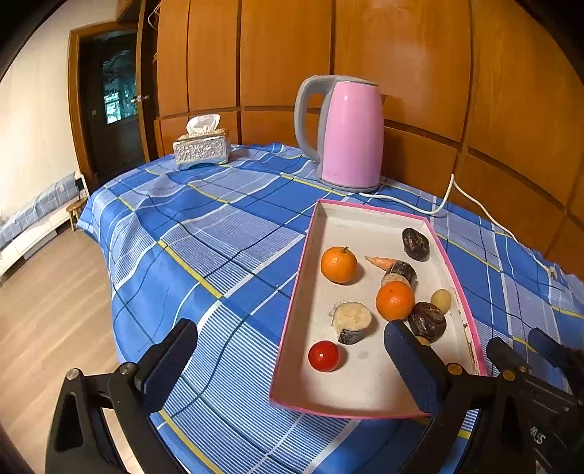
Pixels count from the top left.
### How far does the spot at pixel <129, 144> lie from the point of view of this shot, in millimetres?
2799 mm

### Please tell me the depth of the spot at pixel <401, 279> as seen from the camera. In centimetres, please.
20.2 cm

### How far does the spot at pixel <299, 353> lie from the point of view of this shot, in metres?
0.178 m

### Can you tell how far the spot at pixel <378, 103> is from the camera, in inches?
13.3 in

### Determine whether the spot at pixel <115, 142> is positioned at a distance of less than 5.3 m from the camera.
Yes

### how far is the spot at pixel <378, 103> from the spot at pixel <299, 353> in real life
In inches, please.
17.4 in

